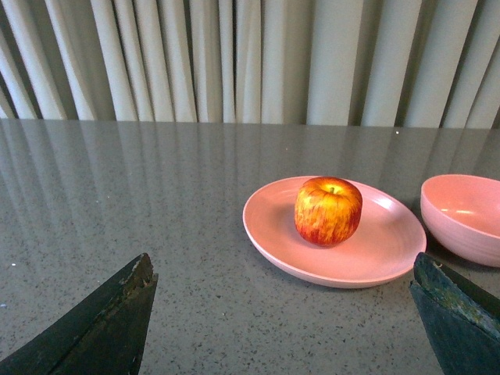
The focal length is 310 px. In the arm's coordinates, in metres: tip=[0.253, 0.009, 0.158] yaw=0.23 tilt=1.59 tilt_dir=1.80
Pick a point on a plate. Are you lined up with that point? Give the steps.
Plate: pixel (375, 258)
Going straight down, the gripper lands: below the picture
Gap right in the picture ~ 0.125 m
Gap up in the picture ~ 0.167 m
Picture right, in the arm's axes = (cos(yaw), sin(yaw)) = (cos(0.23), sin(0.23)) = (0.974, 0.228)
Picture up, in the arm's axes = (-sin(yaw), cos(yaw)) = (-0.228, 0.974)
Move = gap right * picture right + gap up * picture up = 0.125 * (0.974, 0.228) + 0.167 * (-0.228, 0.974) = (0.084, 0.191) m
Goal = tip + move = (0.253, 0.009) + (0.084, 0.191) = (0.337, 0.200) m
Distance to move = sqrt(0.084**2 + 0.191**2) = 0.209 m
Lined up (within 0.02 m)? 0.209 >= 0.02, so no
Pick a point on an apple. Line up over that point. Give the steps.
Apple: pixel (328, 209)
Going straight down, the gripper lands: below the picture
Gap right in the picture ~ 0.070 m
Gap up in the picture ~ 0.175 m
Picture right, in the arm's axes = (cos(yaw), sin(yaw)) = (cos(0.23), sin(0.23)) = (0.974, 0.228)
Picture up, in the arm's axes = (-sin(yaw), cos(yaw)) = (-0.228, 0.974)
Move = gap right * picture right + gap up * picture up = 0.070 * (0.974, 0.228) + 0.175 * (-0.228, 0.974) = (0.028, 0.186) m
Goal = tip + move = (0.253, 0.009) + (0.028, 0.186) = (0.281, 0.195) m
Distance to move = sqrt(0.028**2 + 0.186**2) = 0.188 m
Already lined up (within 0.02 m)? 0.188 >= 0.02, so no
